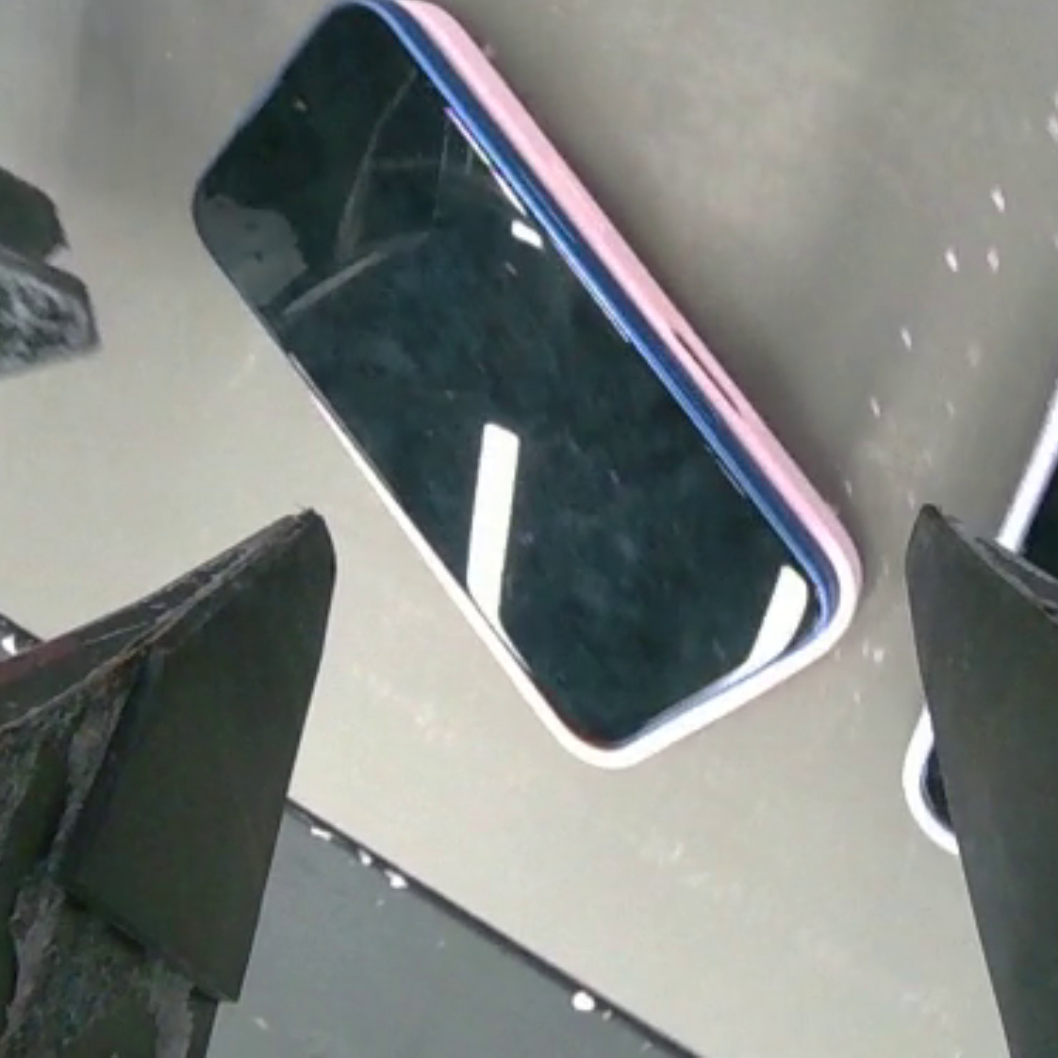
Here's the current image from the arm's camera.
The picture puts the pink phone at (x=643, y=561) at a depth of 21 cm.
